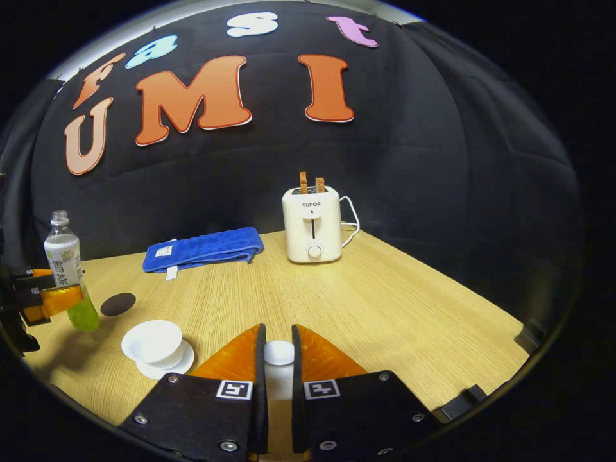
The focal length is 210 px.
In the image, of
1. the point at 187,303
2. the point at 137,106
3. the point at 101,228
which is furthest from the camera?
the point at 101,228

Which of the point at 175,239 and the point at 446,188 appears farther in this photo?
the point at 175,239

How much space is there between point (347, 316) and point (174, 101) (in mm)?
796

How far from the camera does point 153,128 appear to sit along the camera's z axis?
445mm

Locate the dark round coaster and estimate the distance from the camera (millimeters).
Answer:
(119, 303), 283 millimeters

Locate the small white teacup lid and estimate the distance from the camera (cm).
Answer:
(279, 353), 10.6 cm

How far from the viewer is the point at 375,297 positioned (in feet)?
1.050

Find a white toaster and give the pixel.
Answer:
(313, 224)

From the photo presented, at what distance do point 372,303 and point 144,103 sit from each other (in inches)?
35.12

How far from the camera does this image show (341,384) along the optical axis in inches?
2.59

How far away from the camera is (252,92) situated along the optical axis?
49.3 cm

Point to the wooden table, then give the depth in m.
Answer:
[390, 308], 0.284 m

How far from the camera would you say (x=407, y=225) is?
701mm

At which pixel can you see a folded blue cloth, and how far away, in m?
(203,249), 0.547 m

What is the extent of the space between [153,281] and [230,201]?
0.375 meters

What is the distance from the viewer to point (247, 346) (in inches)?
4.04

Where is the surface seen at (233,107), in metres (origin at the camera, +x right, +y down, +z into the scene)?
(-0.212, -0.441, 0.501)

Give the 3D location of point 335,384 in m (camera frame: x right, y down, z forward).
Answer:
(0.016, 0.075, 0.066)

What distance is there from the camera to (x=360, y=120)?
0.606m

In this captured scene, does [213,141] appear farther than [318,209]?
Yes

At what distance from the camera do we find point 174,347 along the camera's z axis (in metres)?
0.153

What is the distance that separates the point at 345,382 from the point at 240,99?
724mm

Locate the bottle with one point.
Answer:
(63, 260)
